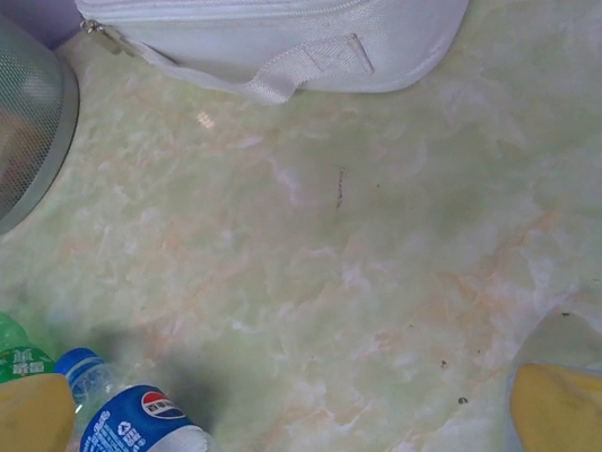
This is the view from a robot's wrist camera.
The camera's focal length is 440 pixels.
Using depth, how far is the blue-labelled bottle at (x=138, y=444) from the point at (x=355, y=341)? Give it in centimetres. Digits only.
12.4
Give the depth of the blue-labelled bottle at (x=138, y=444) relative to the camera. Give it in centimetres. Digits only.
22.0
What's the distance to the point at (x=553, y=77) from the camera position? Give it in centimetres. Digits only.
23.8
how far the point at (x=150, y=389) from the point at (x=297, y=155)
Give it in centimetres. Digits only.
17.1
Determine whether the point at (x=228, y=170) is located at a distance greater than 10 cm from the camera.
yes
